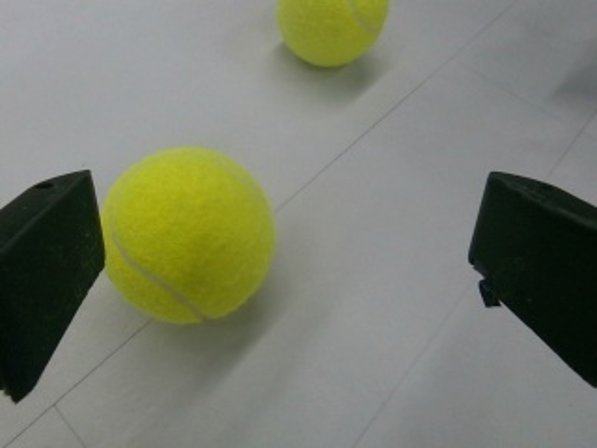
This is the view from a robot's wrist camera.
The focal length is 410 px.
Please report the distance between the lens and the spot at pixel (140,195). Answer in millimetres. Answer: 126
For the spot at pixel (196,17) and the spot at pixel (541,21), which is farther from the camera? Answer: spot at pixel (541,21)
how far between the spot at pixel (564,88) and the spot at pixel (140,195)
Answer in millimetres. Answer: 293
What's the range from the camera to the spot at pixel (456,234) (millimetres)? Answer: 210
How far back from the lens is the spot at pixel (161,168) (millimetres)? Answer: 131
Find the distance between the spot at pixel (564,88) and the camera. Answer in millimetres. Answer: 289
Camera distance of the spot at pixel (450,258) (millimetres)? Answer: 202
